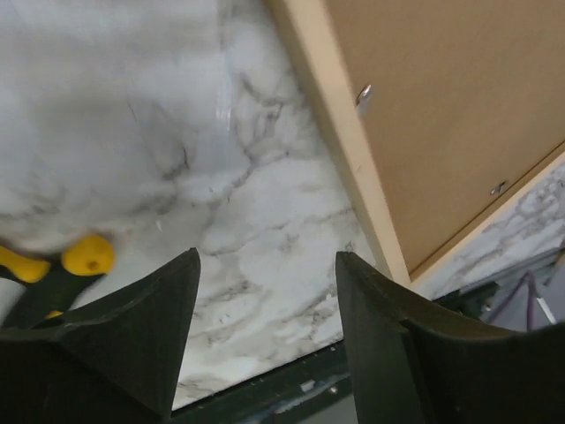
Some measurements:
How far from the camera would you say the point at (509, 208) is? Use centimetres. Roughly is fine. 39cm
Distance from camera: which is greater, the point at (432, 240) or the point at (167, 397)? The point at (432, 240)
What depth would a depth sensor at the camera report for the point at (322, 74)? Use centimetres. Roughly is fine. 15cm
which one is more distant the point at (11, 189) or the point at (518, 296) The point at (518, 296)
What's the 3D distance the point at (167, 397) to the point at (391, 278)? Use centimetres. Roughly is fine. 23cm
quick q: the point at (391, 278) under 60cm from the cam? Yep
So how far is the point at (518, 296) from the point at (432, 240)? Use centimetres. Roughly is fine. 42cm
